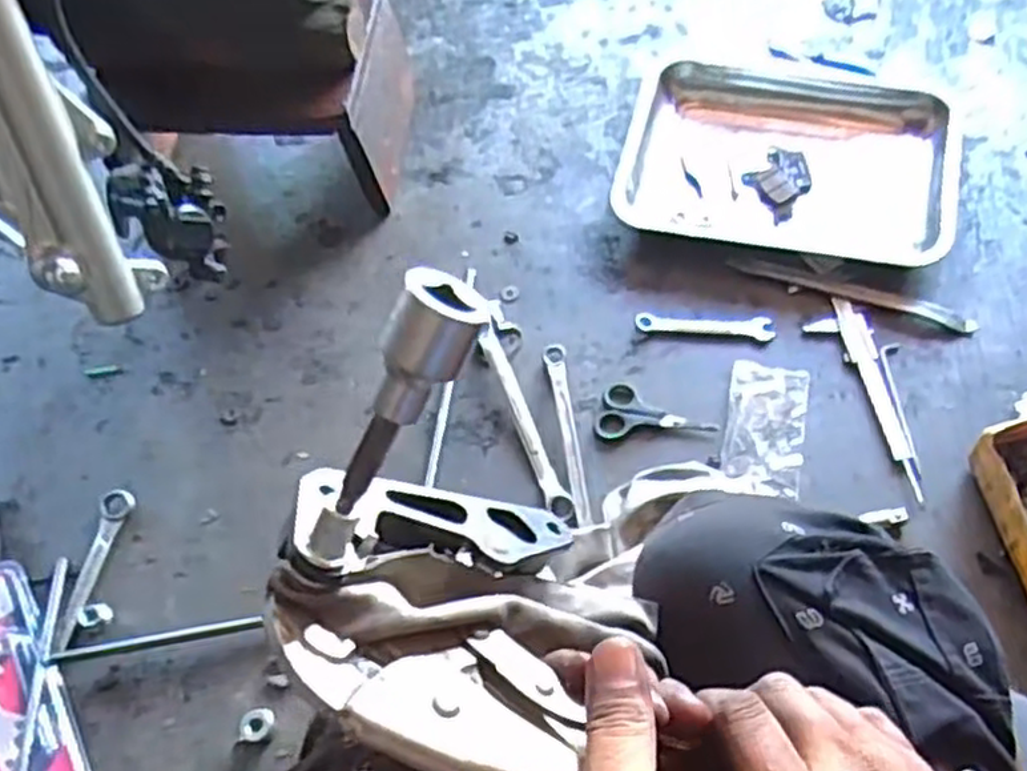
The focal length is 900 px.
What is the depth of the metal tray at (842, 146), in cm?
99.4
